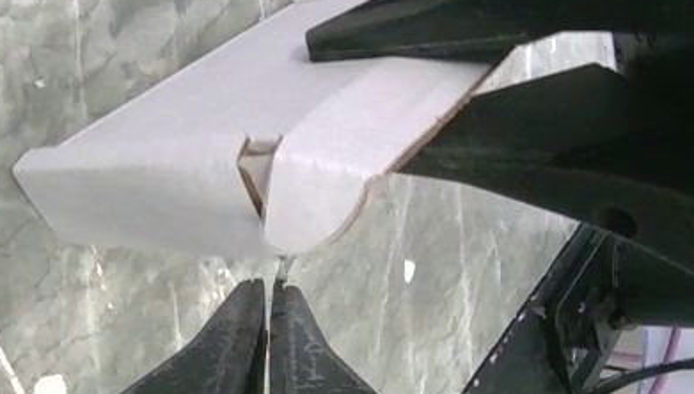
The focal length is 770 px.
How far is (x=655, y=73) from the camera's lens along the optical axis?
0.598ft

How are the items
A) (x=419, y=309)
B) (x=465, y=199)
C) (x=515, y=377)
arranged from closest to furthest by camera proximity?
(x=419, y=309), (x=465, y=199), (x=515, y=377)

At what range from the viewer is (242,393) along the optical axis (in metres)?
0.096

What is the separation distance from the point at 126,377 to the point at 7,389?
0.121ft

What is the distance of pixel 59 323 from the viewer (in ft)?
0.661

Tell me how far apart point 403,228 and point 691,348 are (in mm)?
373

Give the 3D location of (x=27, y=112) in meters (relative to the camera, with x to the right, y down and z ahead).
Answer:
(-0.084, -0.022, 0.197)

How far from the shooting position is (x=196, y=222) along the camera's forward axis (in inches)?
6.55

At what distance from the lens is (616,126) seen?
0.175 m

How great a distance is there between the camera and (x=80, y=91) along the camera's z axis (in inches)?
8.29

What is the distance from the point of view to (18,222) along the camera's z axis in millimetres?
194

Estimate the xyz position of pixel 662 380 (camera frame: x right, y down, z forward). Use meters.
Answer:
(0.239, 0.140, 0.595)

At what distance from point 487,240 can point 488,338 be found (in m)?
0.049

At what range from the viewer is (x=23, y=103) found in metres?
0.197

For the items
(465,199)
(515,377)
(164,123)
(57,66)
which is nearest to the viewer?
(164,123)

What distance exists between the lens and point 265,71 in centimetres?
19.9

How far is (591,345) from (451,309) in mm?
141

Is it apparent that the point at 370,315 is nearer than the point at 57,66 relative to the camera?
No

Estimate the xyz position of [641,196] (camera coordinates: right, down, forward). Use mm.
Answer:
(58, 0, 156)

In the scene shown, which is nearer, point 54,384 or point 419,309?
point 54,384

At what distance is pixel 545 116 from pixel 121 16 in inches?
4.89

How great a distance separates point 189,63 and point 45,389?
0.356 feet
